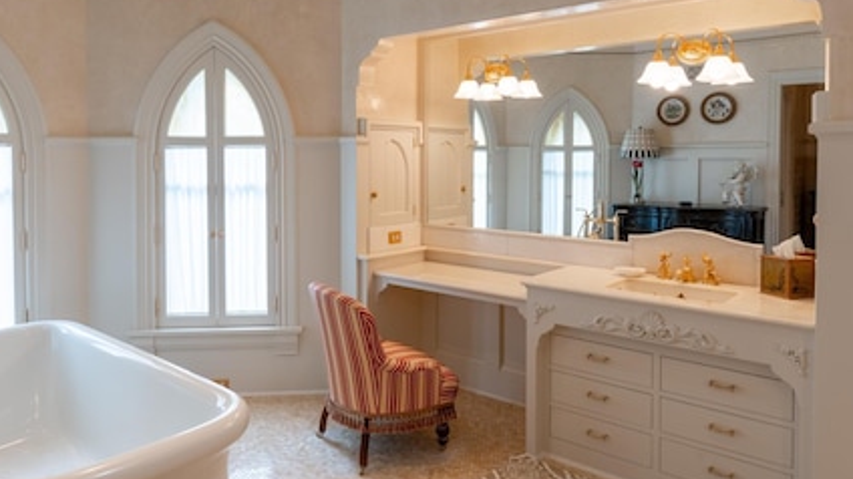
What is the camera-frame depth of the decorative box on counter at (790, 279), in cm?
302.0
